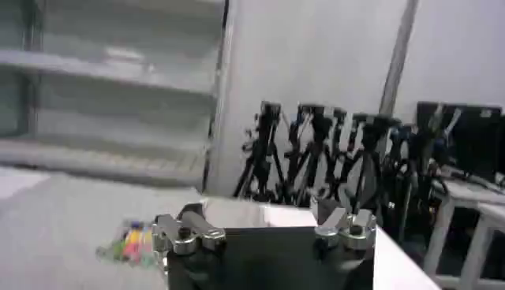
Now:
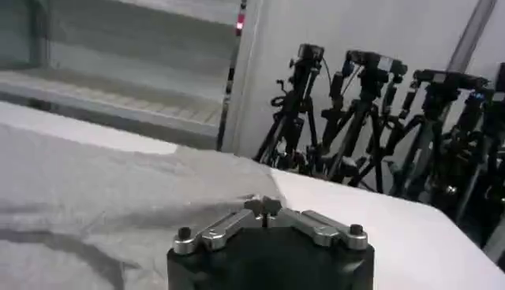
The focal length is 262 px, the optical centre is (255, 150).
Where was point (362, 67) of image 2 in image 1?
[312, 115]
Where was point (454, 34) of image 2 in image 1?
[379, 83]
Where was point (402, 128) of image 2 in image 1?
[351, 159]
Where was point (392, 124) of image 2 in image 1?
[343, 158]
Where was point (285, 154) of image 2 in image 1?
[258, 191]
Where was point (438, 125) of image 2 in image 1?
[376, 156]
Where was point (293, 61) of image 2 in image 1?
[257, 115]
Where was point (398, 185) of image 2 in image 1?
[353, 207]
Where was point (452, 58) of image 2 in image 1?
[382, 101]
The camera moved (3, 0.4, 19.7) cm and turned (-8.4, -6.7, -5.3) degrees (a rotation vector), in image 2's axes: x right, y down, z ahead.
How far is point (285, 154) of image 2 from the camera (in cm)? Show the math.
Match in image 1: (258, 191)
Lens distortion: small
Without the rotation = (258, 191) rotated by (8.4, 6.7, 5.3) degrees = (287, 154)
Shift in x = 287 - 285 = 2 px, too small to triangulate
Estimated depth ~ 94.2 cm
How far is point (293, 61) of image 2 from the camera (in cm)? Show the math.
Match in image 1: (257, 115)
Lens distortion: small
Without the rotation = (257, 115) rotated by (8.4, 6.7, 5.3) degrees = (294, 76)
Shift in y = 76 - 61 = 15 px
Pixels from centre = 76 - 150 = -74 px
Depth = (focal length * move down - pixels from centre * move ahead) / shift = (262 * 0.4 - (-74) * 19.7) / 15 = (104.8 - (-1457.8)) / 15 = 1562.6 / 15 = 104.2 cm
